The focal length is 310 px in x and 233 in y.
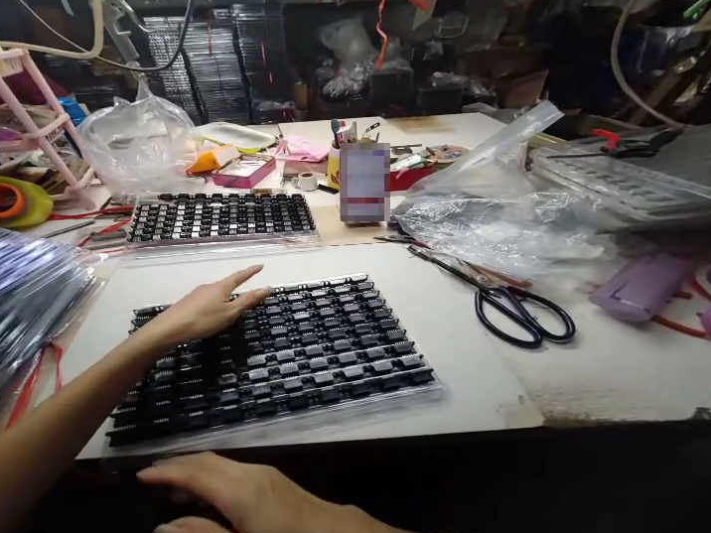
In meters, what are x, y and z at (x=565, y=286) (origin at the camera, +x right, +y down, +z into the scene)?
(0.283, 0.034, 0.510)

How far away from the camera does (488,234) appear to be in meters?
0.52

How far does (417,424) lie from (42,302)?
0.45 m

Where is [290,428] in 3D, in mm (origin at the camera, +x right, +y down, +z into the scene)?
(-63, 199, 296)

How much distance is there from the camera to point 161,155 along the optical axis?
0.52 metres

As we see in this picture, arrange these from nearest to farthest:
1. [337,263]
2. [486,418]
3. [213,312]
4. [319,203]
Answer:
[213,312] → [486,418] → [337,263] → [319,203]

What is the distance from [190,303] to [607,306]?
50.1 cm

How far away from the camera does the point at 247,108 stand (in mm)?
2206

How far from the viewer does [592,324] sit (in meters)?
0.46

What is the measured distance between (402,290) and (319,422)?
238 mm

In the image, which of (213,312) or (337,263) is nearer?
(213,312)

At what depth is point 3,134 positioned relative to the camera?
38.7 centimetres

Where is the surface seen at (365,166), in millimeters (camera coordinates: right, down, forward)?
(12, -217, 503)

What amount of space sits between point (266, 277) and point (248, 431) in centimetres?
24.1

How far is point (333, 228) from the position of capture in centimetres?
55.4

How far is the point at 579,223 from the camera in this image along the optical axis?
1.815 feet

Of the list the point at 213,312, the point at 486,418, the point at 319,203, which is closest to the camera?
the point at 213,312

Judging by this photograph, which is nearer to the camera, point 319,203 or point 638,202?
point 638,202

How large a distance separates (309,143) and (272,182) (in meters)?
0.19

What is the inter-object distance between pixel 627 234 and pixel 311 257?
46.5cm

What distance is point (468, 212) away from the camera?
557 mm

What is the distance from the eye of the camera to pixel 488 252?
1.639 feet

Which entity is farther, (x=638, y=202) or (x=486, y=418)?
(x=638, y=202)
